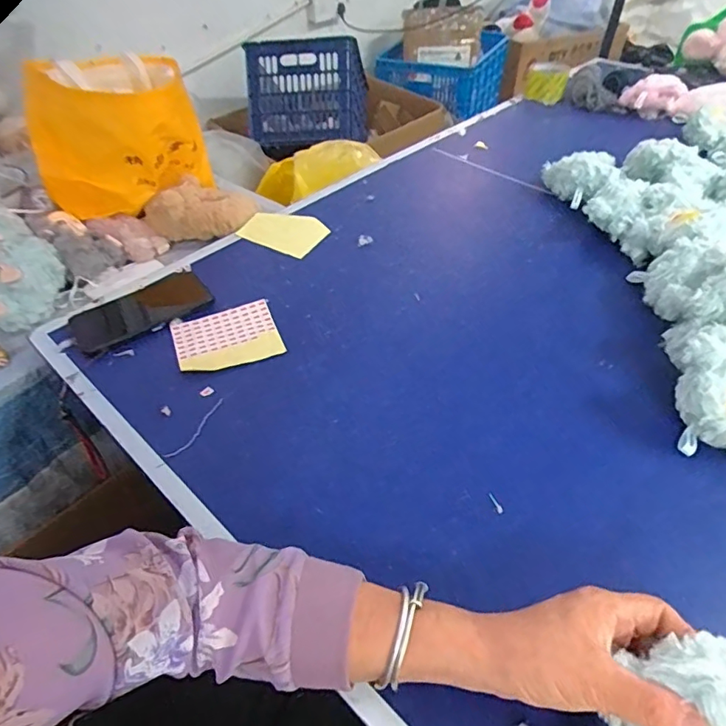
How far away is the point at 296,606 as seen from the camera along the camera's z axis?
13.56 inches

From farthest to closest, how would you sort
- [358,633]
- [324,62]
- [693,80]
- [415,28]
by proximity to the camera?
1. [415,28]
2. [324,62]
3. [693,80]
4. [358,633]

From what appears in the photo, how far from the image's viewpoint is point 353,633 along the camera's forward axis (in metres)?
0.33

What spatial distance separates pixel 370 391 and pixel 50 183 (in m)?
0.53

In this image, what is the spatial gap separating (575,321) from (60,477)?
27.79 inches

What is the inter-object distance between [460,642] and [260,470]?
24.7 centimetres

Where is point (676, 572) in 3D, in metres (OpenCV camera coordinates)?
(0.253, 0.169, 0.416)

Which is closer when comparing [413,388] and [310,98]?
[413,388]

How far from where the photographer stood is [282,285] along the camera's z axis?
678 mm

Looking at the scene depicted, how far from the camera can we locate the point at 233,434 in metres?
0.52

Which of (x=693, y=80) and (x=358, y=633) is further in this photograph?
(x=693, y=80)

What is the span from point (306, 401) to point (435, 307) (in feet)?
0.71

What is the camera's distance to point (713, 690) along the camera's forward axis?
0.27 meters

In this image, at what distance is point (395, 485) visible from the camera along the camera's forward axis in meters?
0.48

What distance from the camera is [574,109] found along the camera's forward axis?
3.677 feet

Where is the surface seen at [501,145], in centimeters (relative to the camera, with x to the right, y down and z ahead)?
(27.0, -42.4, 100.5)

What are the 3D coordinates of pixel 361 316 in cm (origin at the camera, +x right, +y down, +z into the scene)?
(-0.2, -5.7, 63.1)

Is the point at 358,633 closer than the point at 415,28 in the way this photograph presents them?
Yes

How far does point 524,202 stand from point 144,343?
62.7 cm

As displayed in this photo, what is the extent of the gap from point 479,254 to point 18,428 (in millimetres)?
643

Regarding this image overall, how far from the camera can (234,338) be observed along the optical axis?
60.8 centimetres

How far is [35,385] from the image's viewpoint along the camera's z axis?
23.80 inches

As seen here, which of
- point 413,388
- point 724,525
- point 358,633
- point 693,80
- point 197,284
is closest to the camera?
point 358,633
